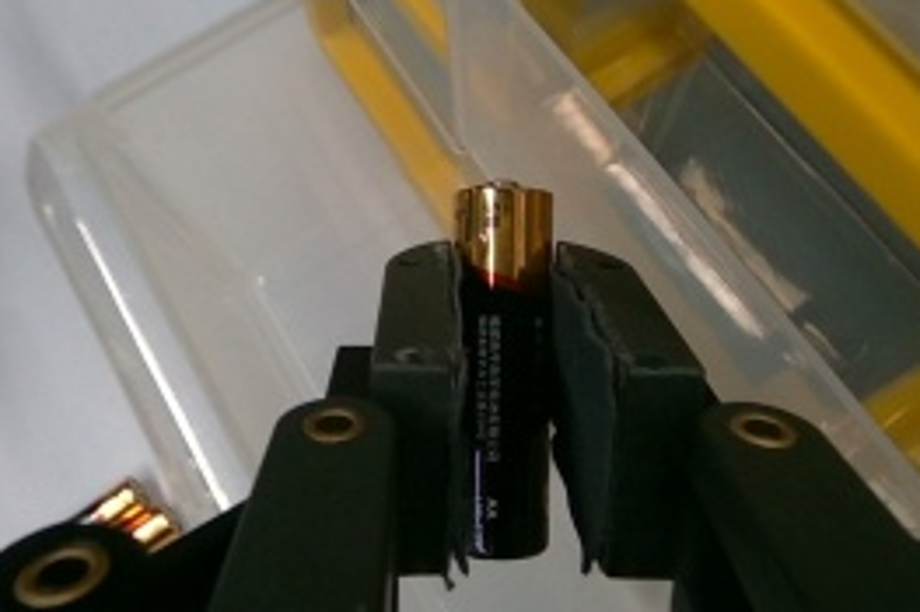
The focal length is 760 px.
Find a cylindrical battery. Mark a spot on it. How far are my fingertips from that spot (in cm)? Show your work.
Where the fingertips would meet: pixel (486, 292), depth ≈ 11.2 cm
Cylindrical battery: pixel (501, 208), depth ≈ 9.6 cm
Forward = object depth - fingertip depth = 9.6 - 11.2 = -1.6 cm
Right of the fingertips ≈ 0.1 cm
Down from the fingertips ≈ -1.2 cm
Straight-line distance = √(forward² + right² + down²) = √((-1.6)² + 0.1² + (-1.2)²) = 2.0 cm
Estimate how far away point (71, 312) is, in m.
0.315
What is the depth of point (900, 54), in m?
0.091
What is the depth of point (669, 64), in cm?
20.4
